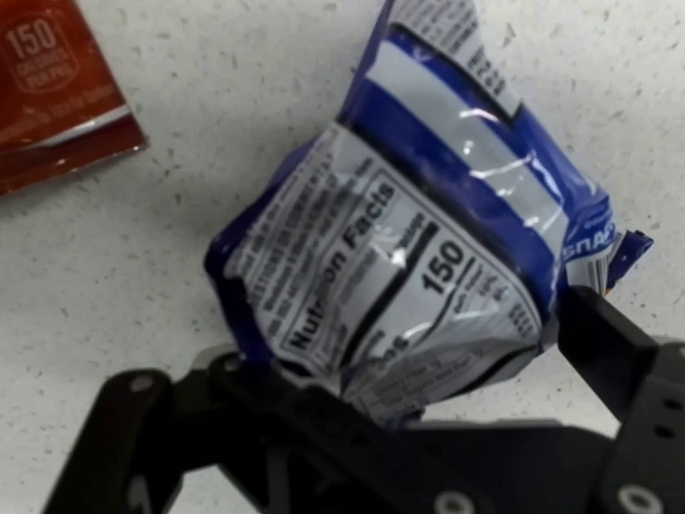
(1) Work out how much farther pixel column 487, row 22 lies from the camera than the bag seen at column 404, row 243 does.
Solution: Roughly 0.036 m
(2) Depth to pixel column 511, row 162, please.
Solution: Roughly 0.122 m
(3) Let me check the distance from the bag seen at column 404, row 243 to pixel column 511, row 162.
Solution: Roughly 0.032 m
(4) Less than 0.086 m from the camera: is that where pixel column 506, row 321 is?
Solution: No
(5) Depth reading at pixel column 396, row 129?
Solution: Roughly 0.115 m
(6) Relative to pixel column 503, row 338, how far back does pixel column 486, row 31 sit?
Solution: Roughly 0.023 m
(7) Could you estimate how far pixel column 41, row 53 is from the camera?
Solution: Roughly 0.144 m
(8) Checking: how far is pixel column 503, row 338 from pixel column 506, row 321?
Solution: Roughly 0.006 m
